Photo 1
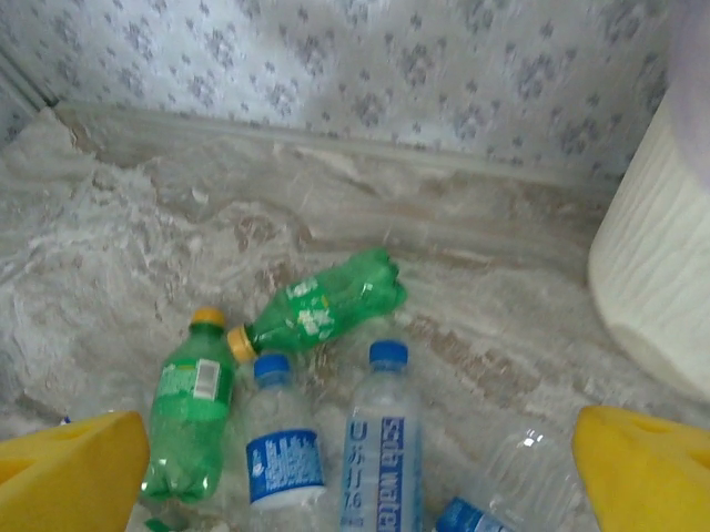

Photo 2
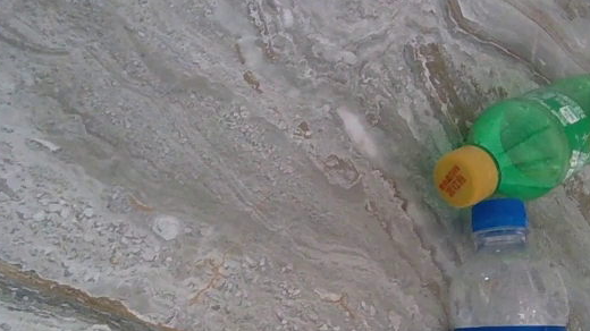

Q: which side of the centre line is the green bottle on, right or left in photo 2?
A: Right.
